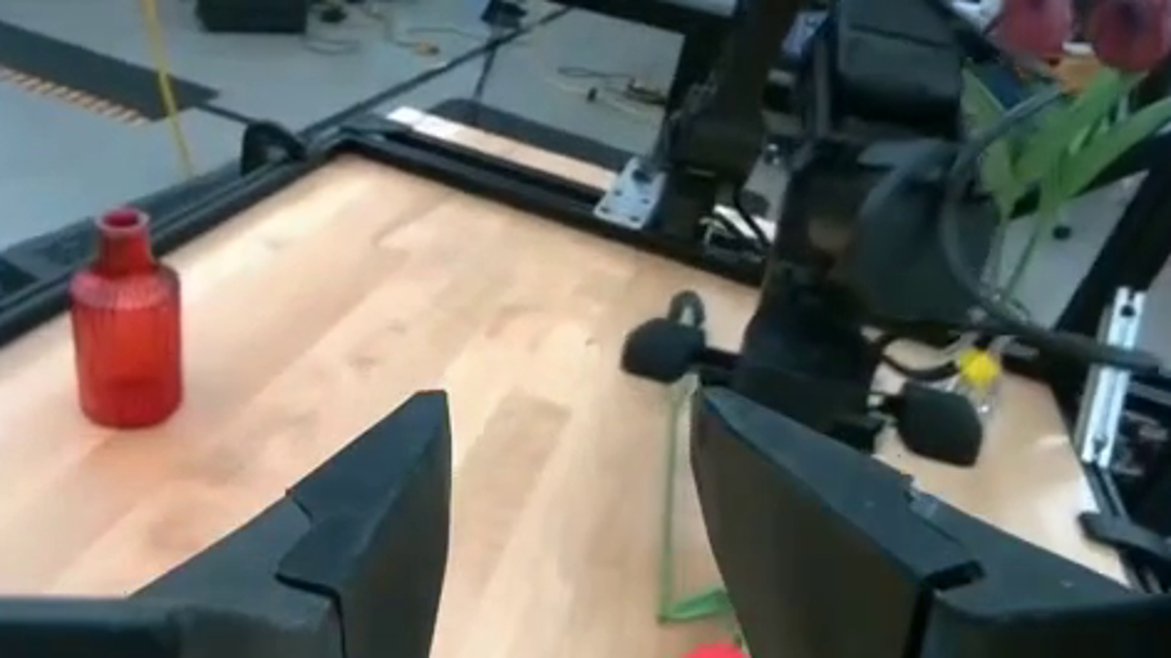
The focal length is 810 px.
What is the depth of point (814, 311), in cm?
42.0
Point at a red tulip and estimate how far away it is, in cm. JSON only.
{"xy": [1132, 23], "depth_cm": 40.9}
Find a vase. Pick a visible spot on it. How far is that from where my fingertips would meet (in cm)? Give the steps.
Where the fingertips would meet: at (565, 434), depth ~ 11.0 cm
Vase: at (122, 286), depth ~ 44.1 cm
Forward = object depth - fingertip depth = 44.1 - 11.0 = 33.1 cm
Right of the fingertips ~ -21.2 cm
Down from the fingertips ~ -2.3 cm
Distance = sqrt(forward**2 + right**2 + down**2) = sqrt(33.1**2 + (-21.2)**2 + (-2.3)**2) = 39.4 cm
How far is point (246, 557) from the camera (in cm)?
6.3
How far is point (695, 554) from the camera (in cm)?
47.6
